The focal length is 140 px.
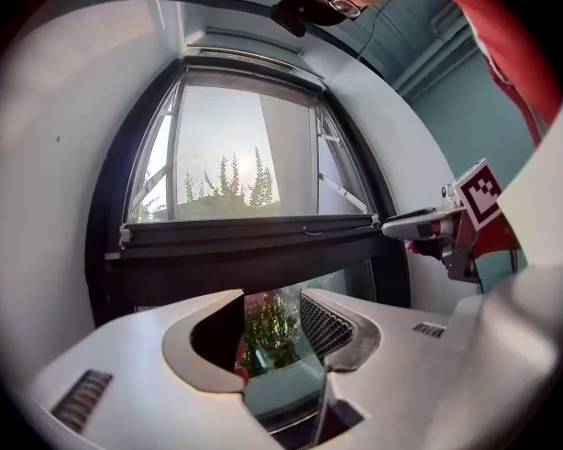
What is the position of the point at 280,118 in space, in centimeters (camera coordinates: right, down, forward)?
(-0.3, -54.0, 60.1)

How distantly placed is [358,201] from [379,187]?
0.304ft

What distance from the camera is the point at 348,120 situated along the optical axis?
0.511 meters

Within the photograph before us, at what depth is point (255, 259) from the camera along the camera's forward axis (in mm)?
236

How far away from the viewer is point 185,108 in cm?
40.8

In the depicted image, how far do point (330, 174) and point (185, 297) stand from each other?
0.710 meters

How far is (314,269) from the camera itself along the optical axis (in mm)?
286

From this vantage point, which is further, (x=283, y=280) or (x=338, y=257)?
(x=338, y=257)

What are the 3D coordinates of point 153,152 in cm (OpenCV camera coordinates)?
(-39.9, -22.6, 30.7)

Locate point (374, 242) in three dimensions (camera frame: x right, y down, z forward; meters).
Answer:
(0.296, 0.057, 0.398)

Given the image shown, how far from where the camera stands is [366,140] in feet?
1.567

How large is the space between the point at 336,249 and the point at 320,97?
0.779 metres

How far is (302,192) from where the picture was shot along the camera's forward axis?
2.366 feet

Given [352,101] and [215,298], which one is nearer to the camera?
[215,298]

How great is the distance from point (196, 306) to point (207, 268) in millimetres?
161

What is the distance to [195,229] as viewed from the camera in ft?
0.665

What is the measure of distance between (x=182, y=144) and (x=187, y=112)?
0.153 m

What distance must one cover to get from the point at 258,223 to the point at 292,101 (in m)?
0.752

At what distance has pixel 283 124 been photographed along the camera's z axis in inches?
24.19

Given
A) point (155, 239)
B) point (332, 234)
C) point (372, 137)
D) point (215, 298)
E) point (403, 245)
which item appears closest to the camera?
point (215, 298)

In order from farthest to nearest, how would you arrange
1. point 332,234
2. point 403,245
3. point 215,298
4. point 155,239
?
point 403,245 > point 332,234 > point 155,239 > point 215,298

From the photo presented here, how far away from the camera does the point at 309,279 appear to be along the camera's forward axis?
0.278m

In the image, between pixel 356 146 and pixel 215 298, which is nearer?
pixel 215 298
